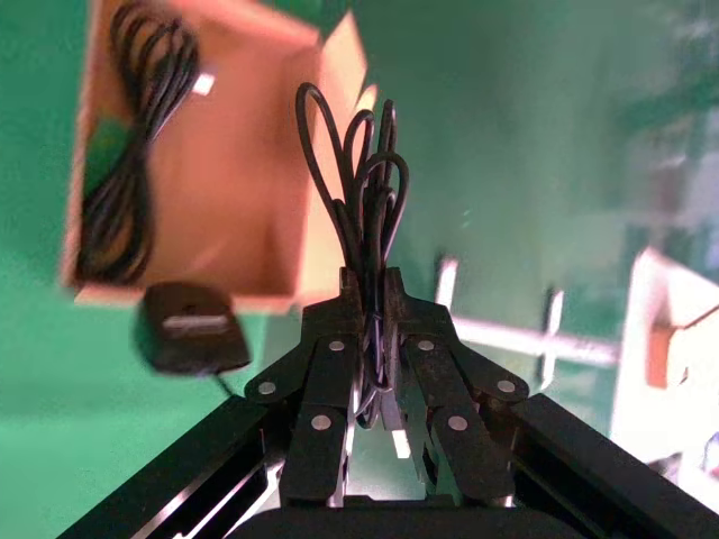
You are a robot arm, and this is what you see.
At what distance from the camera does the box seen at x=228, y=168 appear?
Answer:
43.5 cm
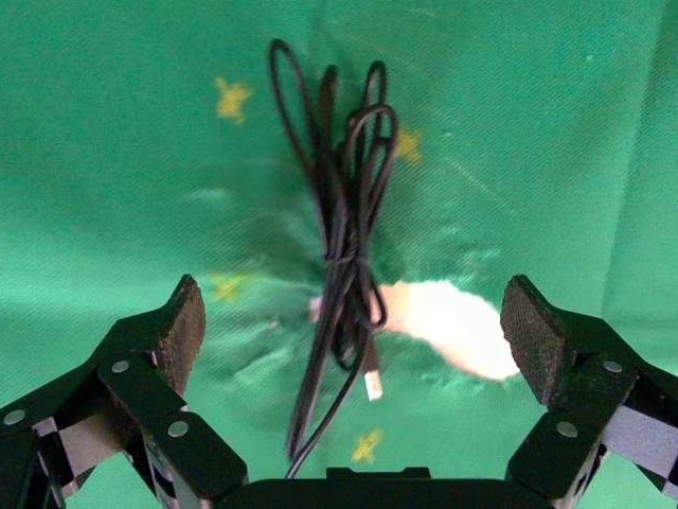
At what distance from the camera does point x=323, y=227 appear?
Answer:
17.7 cm
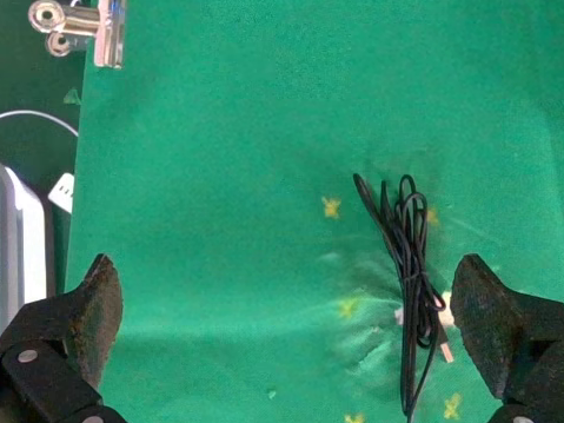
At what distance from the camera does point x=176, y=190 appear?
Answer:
34.9 cm
